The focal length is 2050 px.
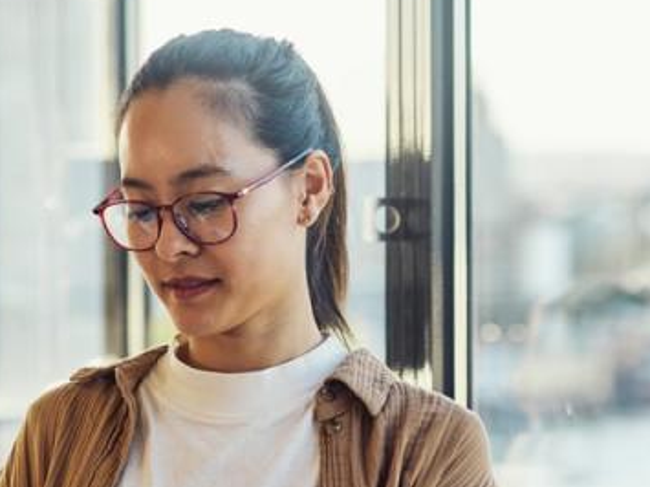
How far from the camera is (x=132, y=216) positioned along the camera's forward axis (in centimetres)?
181

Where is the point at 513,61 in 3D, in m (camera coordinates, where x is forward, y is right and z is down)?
(2.35, 0.21, -0.21)

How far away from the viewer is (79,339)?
376 cm

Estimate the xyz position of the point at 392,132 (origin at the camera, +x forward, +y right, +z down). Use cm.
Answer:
(231, 8, -12)

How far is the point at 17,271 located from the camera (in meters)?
4.12

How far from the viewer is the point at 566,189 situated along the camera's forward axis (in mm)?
2786

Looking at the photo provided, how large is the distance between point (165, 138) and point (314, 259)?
0.20 m

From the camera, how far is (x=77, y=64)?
372 cm

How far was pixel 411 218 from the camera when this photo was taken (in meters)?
2.28

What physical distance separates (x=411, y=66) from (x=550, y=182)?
0.58 metres

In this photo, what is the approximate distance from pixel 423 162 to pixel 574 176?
2.33 feet

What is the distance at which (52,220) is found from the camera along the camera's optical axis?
3.87 meters

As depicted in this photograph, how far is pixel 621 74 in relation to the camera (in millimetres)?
2612

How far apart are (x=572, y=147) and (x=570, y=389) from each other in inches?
19.4

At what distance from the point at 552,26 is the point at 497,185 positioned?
0.19 metres

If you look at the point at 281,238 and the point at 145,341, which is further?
the point at 145,341

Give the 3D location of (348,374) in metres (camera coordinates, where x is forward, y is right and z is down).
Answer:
(1.75, 0.02, 0.11)

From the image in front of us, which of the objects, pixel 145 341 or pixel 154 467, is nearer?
pixel 154 467

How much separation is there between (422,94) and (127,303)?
1322 mm

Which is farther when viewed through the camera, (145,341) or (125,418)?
(145,341)

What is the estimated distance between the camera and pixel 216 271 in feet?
5.84
